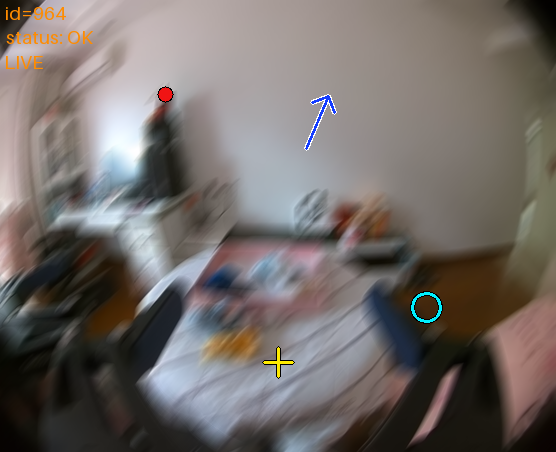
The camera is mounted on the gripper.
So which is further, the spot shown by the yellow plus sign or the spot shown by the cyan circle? the spot shown by the cyan circle
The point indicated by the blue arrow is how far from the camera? 52.2 in
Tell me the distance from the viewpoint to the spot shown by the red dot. 53.7 in
